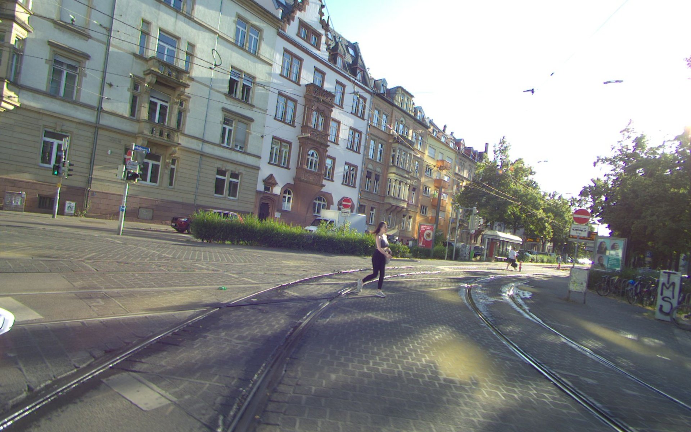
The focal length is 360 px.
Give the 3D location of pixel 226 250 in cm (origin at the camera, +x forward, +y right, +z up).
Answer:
(1493, -507, -100)

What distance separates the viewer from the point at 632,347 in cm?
735

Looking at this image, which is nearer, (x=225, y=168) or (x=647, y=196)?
(x=647, y=196)

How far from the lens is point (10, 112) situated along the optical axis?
61.0 ft

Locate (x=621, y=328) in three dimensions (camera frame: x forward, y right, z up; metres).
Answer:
(9.70, 7.49, -2.69)

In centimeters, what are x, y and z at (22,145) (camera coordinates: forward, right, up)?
(1906, -1743, 414)

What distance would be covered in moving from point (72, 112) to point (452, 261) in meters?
27.3

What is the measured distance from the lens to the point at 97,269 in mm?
7389

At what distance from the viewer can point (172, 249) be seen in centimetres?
1256

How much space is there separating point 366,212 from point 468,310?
34158 millimetres

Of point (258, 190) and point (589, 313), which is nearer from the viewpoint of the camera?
point (589, 313)

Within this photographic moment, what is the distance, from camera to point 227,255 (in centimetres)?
1309

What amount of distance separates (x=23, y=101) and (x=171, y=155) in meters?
7.72

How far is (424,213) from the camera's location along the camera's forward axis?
178 feet

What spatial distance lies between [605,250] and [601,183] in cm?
1971

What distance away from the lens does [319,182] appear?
35149mm

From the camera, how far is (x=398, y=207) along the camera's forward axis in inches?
1832

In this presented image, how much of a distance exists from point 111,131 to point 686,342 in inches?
1095

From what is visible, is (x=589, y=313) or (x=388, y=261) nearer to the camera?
(x=388, y=261)

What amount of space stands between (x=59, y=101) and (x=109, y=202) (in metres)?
5.96

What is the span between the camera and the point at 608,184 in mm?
33113

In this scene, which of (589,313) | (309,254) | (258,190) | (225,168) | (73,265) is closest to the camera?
(73,265)

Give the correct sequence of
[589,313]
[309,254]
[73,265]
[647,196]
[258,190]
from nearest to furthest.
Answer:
[73,265] < [589,313] < [309,254] < [647,196] < [258,190]
